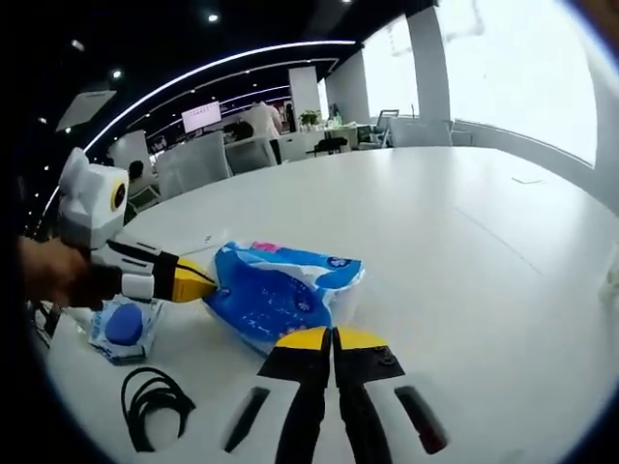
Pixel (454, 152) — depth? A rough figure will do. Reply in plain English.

Its depth is about 89 centimetres.

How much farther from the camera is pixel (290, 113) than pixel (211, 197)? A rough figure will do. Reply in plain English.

About 415 centimetres.

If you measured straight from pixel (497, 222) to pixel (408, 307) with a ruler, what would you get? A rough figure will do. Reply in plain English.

My estimate is 29 centimetres.

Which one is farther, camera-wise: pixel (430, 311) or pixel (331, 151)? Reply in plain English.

Pixel (331, 151) sits farther back.

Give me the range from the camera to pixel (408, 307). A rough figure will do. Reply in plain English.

Somewhere near 20 centimetres.

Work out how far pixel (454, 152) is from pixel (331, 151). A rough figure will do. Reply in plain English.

I get 217 centimetres.

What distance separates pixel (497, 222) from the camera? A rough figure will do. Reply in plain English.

Roughly 31 centimetres.

